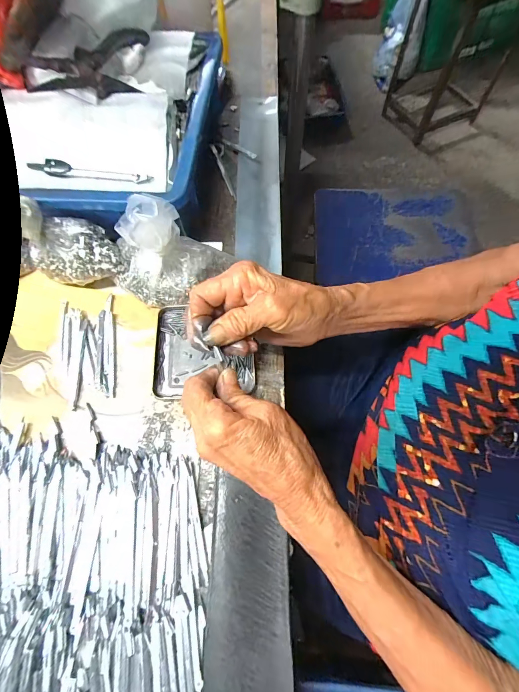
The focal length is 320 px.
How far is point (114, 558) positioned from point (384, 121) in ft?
5.98

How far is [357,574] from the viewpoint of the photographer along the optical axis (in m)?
0.19

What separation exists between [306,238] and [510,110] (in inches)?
42.01

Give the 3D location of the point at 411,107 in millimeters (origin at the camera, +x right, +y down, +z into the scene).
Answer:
(675, -1060, 1410)

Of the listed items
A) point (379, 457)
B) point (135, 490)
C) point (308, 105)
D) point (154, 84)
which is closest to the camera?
point (135, 490)

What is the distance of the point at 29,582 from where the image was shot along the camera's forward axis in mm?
239

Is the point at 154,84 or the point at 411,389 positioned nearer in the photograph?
the point at 411,389

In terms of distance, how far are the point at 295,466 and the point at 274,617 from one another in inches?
4.83

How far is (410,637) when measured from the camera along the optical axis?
18.5 centimetres

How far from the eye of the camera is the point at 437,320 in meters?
0.30

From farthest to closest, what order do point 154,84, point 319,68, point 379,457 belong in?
point 319,68, point 154,84, point 379,457

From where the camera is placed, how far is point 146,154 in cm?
31.4

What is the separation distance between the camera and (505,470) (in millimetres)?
193

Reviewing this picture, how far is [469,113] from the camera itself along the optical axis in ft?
4.26

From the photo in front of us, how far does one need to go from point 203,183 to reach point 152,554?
38.8cm

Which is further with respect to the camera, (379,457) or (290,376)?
(290,376)

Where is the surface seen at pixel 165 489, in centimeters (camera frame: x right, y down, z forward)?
(-7.8, 11.8, 26.1)

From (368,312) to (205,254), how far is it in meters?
0.16

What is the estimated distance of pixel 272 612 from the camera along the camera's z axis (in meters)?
0.23

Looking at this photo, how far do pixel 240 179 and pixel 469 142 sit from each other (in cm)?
136.3

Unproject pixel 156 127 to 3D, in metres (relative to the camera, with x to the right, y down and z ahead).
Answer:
(-0.101, -0.216, 0.313)

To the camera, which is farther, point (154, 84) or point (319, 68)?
point (319, 68)

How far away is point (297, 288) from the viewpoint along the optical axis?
229mm
